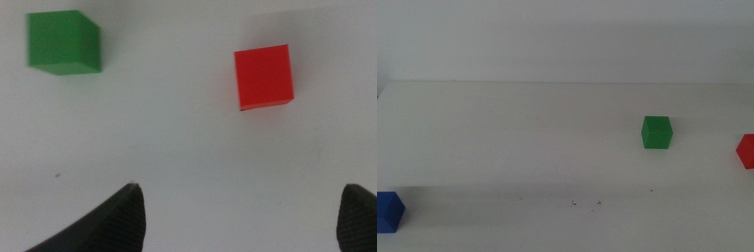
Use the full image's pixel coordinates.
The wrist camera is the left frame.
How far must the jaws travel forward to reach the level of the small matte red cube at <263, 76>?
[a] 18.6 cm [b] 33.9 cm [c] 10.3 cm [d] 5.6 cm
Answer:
a
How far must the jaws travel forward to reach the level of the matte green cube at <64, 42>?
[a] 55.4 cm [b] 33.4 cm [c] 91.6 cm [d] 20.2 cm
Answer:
d
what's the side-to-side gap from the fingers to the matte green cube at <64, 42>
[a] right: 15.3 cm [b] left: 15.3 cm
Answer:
b
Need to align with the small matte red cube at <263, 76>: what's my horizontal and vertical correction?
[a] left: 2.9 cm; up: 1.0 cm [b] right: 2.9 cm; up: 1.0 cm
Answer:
b
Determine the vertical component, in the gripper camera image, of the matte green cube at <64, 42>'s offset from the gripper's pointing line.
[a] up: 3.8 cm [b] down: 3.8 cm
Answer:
a
